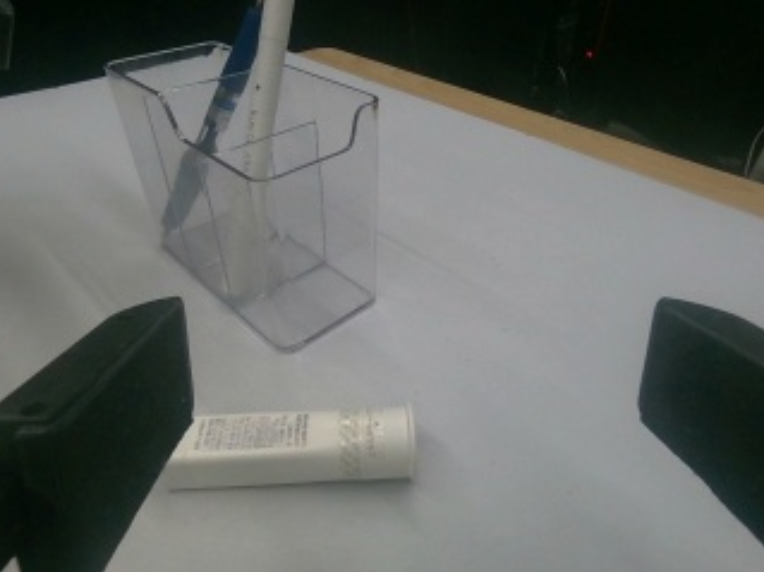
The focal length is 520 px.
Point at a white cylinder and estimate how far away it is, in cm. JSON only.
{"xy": [252, 448], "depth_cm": 17.3}
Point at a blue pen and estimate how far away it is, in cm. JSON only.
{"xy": [188, 183], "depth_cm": 22.6}
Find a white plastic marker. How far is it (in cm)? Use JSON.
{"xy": [252, 226], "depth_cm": 19.6}
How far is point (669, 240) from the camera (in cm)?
30.4
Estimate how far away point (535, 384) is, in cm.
22.1
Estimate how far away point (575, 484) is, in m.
0.184
